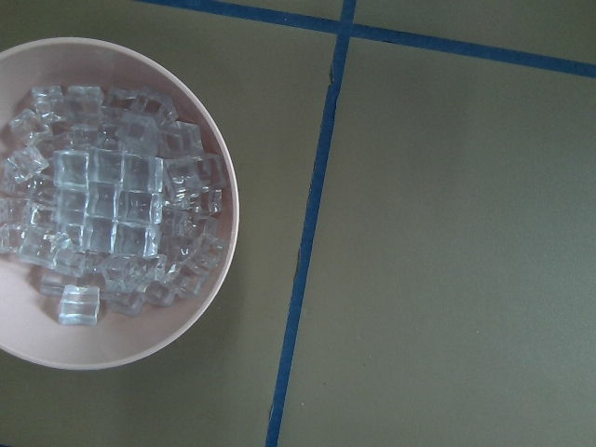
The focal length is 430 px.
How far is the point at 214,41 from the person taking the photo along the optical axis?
0.34 meters

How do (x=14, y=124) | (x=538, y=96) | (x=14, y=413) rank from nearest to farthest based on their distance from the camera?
(x=14, y=124) → (x=538, y=96) → (x=14, y=413)

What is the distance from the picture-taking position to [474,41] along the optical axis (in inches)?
13.28

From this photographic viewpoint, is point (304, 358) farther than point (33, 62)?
Yes

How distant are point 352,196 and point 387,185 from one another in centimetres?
3.0

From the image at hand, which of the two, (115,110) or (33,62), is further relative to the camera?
(115,110)

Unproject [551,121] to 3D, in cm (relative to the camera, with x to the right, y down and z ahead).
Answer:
(20.0, -8.0, 34.1)

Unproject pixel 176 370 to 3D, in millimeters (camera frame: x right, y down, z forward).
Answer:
(-104, 126, 365)

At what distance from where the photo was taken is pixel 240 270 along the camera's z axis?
35.7cm

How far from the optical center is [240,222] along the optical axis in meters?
0.35

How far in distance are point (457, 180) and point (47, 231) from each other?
31.3 centimetres

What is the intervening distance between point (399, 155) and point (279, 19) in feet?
0.47

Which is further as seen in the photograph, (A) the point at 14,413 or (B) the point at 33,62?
(A) the point at 14,413

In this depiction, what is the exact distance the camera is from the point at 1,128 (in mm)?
300

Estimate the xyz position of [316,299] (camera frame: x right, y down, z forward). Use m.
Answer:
(0.014, 0.064, 0.357)

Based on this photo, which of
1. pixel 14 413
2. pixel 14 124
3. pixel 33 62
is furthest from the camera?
pixel 14 413

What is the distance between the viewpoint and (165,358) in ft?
1.20

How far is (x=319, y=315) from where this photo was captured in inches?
14.11

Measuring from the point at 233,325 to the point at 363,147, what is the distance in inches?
7.17

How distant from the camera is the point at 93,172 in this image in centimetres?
29.7

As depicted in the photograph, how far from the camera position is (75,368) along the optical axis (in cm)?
26.7

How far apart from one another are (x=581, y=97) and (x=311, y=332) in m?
0.29

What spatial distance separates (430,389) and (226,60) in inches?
12.54
